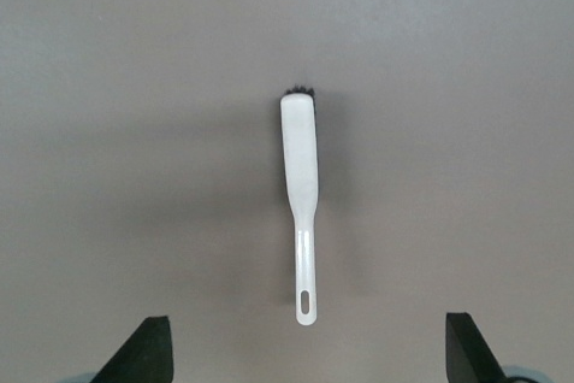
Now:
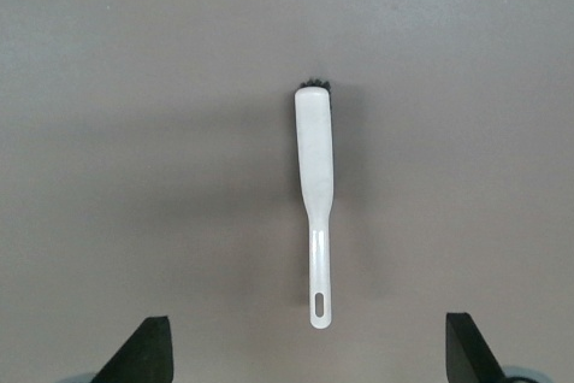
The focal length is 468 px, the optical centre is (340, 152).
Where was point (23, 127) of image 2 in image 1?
[15, 133]
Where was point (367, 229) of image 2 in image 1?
[351, 230]
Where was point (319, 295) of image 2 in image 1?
[305, 293]
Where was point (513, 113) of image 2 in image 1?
[488, 118]
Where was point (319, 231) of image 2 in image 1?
[304, 232]
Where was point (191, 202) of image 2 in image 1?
[181, 205]
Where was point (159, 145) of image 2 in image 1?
[149, 150]
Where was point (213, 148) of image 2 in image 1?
[202, 153]
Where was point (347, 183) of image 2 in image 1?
[331, 186]
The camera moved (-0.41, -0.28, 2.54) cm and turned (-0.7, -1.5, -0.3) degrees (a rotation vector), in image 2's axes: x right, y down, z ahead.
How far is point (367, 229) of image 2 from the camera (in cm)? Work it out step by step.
Same point in image 1: (351, 230)
Lens distortion: small
Without the rotation = (351, 230) rotated by (0.7, 1.5, 0.3) degrees = (363, 224)
Shift in y = 224 - 229 = -5 px, too small to triangulate
Estimated depth ≈ 59.7 cm
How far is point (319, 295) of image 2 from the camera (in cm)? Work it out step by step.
Same point in image 1: (305, 293)
Lens distortion: small
Without the rotation = (305, 293) rotated by (0.7, 1.5, 0.3) degrees = (317, 286)
Shift in y = 286 - 295 = -9 px, too small to triangulate
Estimated depth ≈ 56.2 cm
